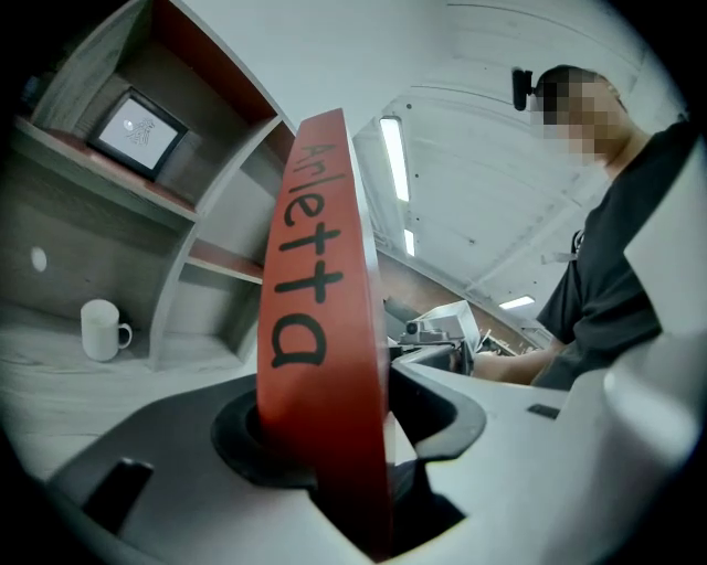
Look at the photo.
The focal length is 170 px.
distance point (500, 286) to point (462, 145) (meters) = 3.3
camera range to point (440, 313) (meters) = 0.2
sensor-to-point (462, 145) distance (meters) = 1.3
spatial distance point (440, 313) to point (281, 140) (meters) = 0.4
Euclidean distance point (375, 190) to point (478, 215) (meters) = 2.0
point (478, 215) z-depth (meters) = 2.0
